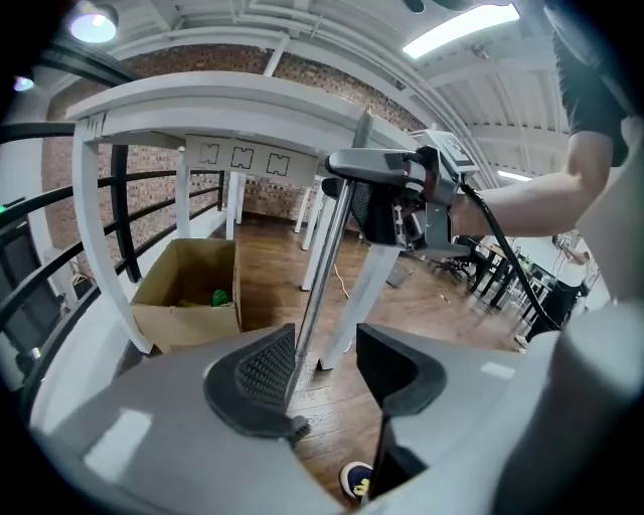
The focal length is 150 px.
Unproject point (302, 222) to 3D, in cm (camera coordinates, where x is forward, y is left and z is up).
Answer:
(211.0, 32.2, 48.7)

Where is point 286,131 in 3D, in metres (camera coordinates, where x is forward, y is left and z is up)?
(0.172, 0.054, 0.175)

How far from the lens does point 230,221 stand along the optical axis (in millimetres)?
1134

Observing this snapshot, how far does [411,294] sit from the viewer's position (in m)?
1.29

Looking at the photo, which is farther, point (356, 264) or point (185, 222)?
point (356, 264)

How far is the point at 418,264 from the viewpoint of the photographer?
2.23 meters

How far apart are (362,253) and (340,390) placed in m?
1.56

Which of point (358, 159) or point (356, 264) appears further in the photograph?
point (356, 264)

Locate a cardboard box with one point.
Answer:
(187,292)

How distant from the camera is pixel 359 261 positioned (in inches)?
64.55

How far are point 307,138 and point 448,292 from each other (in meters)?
2.19

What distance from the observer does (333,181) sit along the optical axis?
0.19 meters

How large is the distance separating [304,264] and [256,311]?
62.2 centimetres

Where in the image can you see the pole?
(324, 258)

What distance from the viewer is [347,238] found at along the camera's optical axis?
2.26 metres

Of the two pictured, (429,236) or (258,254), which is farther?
(258,254)

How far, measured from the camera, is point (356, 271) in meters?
1.40

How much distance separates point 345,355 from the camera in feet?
2.04

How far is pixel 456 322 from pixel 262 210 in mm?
2481
